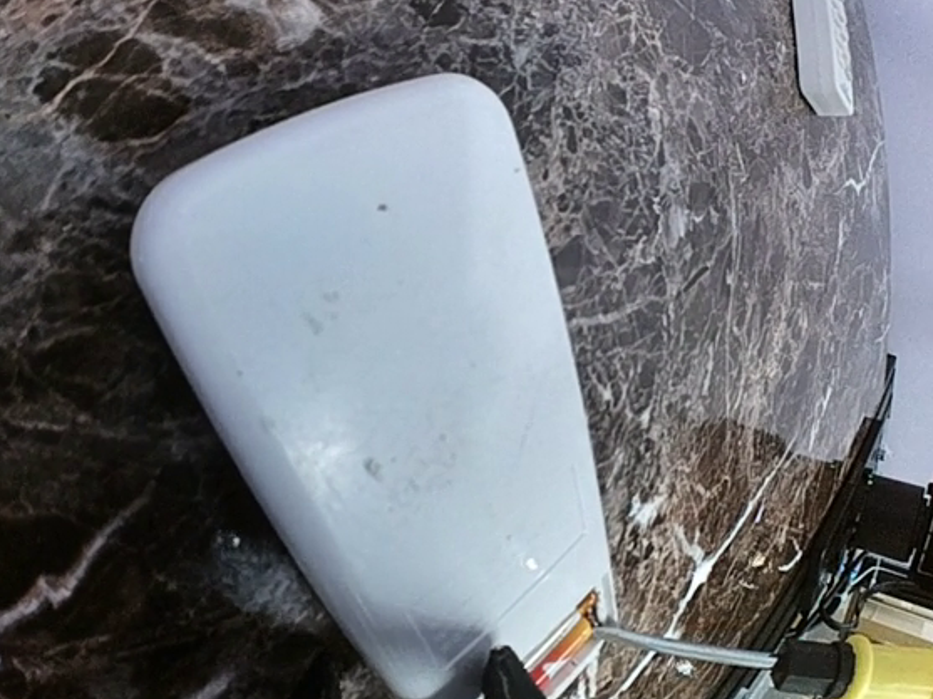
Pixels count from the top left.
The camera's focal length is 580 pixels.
Prompt: Could you tell me the side and height adjustment to line the gripper up with the white remote control in m? No need to be exact.
Response: right 0.18, up 0.15

Prompt: Find the depth of the white remote control. Answer in m. No need to be exact.
Response: 0.17

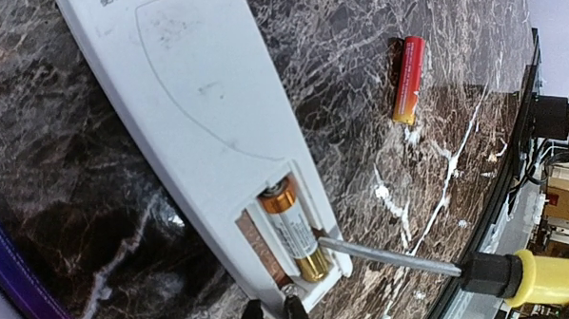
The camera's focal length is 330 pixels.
Prompt: Could you tell me the side and height adjustment to line the gripper up with the red battery in m? No need to be exact.
Response: right 0.06, up 0.05

Prompt: Find the depth of the red battery. Answer in m. No need to be exact.
Response: 0.14

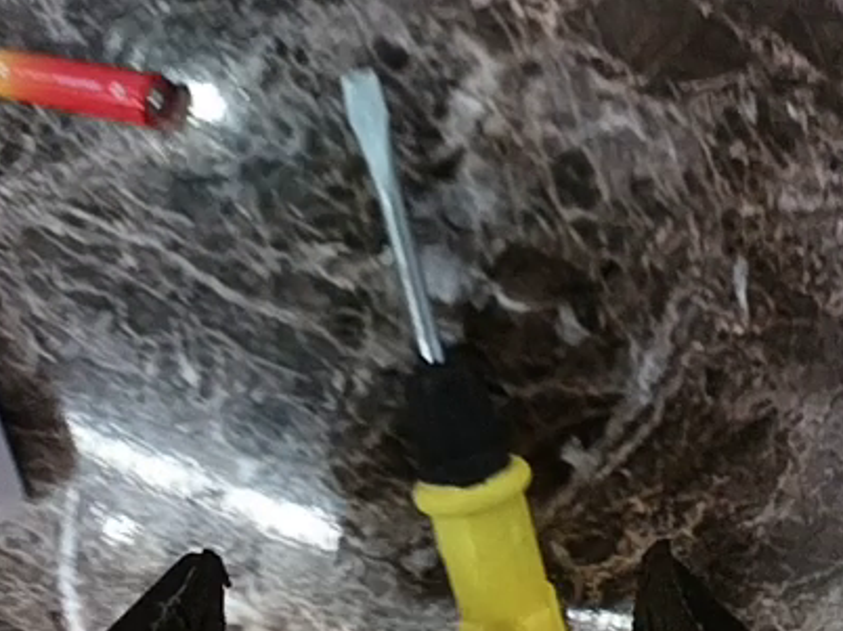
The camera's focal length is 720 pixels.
Prompt: Could you tell me the side and height adjustment to line the gripper up with the red battery in m? No need to be exact.
Response: left 0.07, up 0.06

Prompt: Find the depth of the screwdriver near [472, 483]. Answer in m. No need to be exact.
Response: 0.11

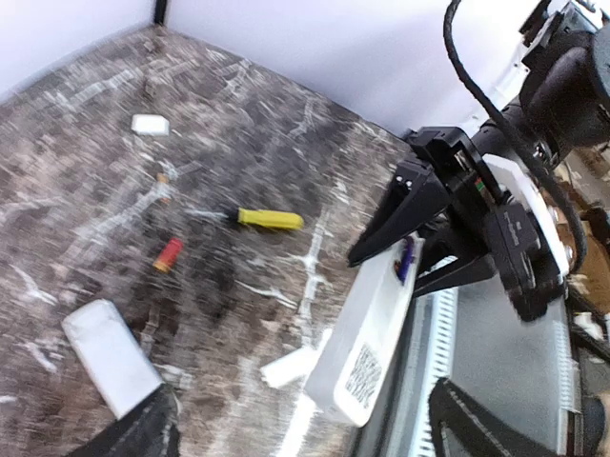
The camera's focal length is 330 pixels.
Prompt: Find the depth of the yellow-handled screwdriver near [270, 219]. Answer in m. No need to be exact.
Response: 0.41

